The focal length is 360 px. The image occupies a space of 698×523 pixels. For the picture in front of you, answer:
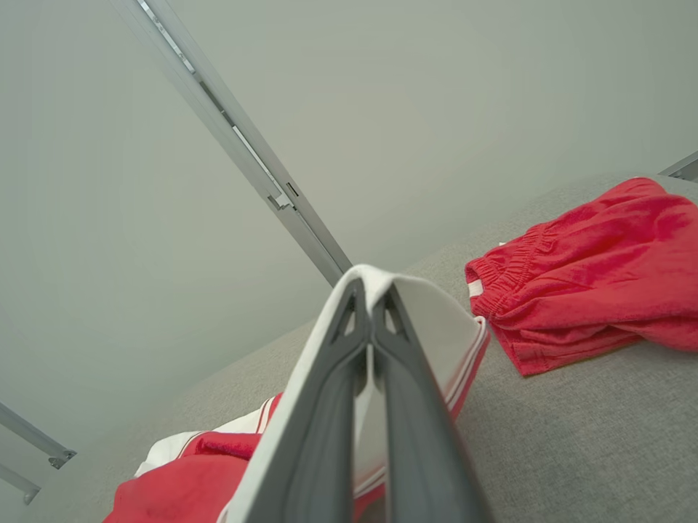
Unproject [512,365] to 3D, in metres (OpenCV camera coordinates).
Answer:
(0.120, 0.076, 0.257)

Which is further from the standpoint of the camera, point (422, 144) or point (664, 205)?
point (422, 144)

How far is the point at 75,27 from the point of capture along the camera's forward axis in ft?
1.938

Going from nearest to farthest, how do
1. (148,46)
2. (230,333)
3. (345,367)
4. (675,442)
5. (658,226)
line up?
1. (345,367)
2. (675,442)
3. (658,226)
4. (148,46)
5. (230,333)

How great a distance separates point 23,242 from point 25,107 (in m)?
0.283

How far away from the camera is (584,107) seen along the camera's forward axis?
680 mm

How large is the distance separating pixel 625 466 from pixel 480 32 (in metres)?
0.685

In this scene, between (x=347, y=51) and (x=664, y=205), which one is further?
(x=347, y=51)

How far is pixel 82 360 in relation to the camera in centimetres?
87.6

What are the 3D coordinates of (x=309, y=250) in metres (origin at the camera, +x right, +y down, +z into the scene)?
(-0.085, -0.023, 0.777)

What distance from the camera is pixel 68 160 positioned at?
681 mm

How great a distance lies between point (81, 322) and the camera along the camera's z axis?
0.830 m

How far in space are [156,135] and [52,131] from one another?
0.637ft

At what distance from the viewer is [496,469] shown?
8.24 inches

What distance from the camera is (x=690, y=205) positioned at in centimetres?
23.9

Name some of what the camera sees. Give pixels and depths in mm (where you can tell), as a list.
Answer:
- shorts (619,269): 236 mm
- sleeve (431,319)

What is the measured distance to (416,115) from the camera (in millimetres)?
676

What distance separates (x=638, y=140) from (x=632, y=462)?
79.1 centimetres
